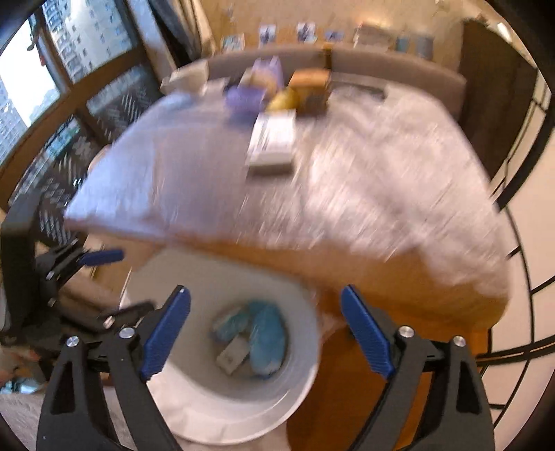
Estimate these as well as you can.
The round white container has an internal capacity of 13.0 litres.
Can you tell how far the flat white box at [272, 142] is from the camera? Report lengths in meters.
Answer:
Approximately 0.215 m.
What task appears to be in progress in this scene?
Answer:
The task appears to be clearing items from the table into the bin.
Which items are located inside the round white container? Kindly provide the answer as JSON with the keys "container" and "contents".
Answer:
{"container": "round white container", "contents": ["blue items", "small whitish item"]}
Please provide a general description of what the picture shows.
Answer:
The picture shows a robotic gripper with two dark fingers in front of a shiny pale table that holds several small objects, with an open round white container holding a few items below the table's edge.
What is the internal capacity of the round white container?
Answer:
The internal capacity of the round white container is 13.0 litres.
